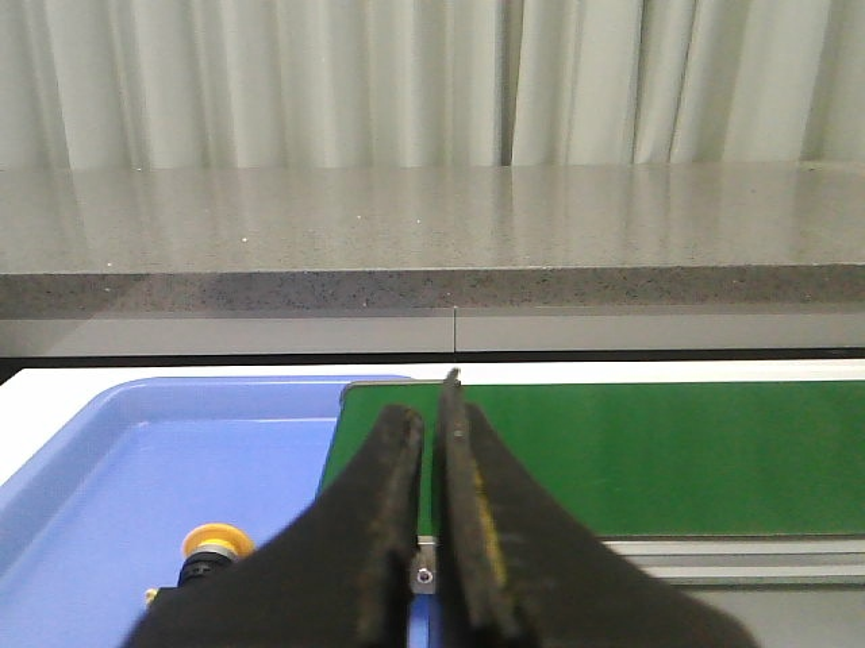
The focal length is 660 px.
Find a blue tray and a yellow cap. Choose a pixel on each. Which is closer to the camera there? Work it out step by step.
Blue tray: at (166, 455), depth: about 49.1 cm
Yellow cap: at (220, 533), depth: about 35.7 cm
Compare the depths: 35.7 < 49.1
Answer: yellow cap
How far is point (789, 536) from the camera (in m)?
0.302
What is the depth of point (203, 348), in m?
0.636
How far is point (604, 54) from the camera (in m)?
1.091
